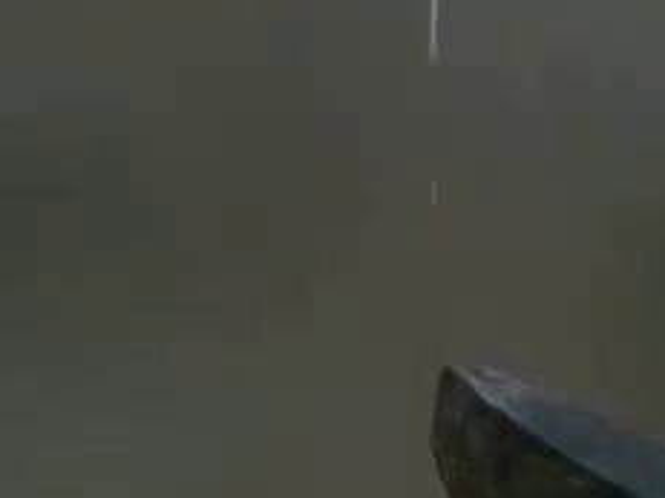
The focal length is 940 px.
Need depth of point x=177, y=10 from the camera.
approx. 200 mm
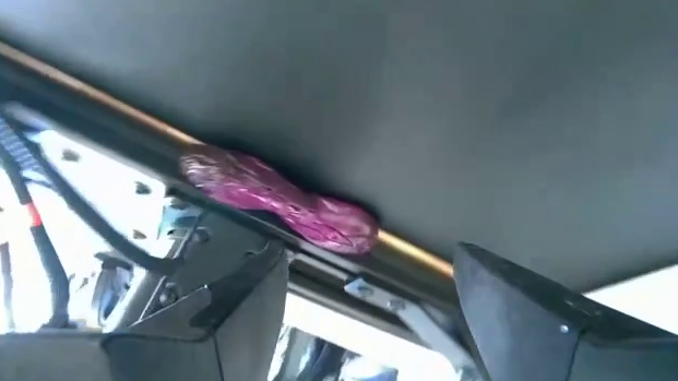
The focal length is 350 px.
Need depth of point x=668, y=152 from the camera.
approx. 122 mm
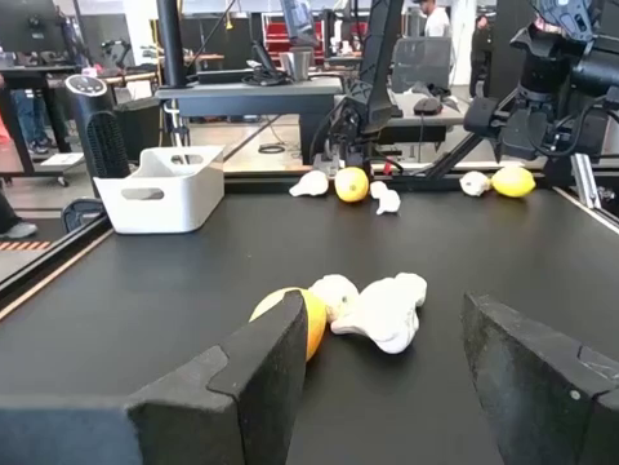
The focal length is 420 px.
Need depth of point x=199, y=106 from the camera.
approx. 1104 mm
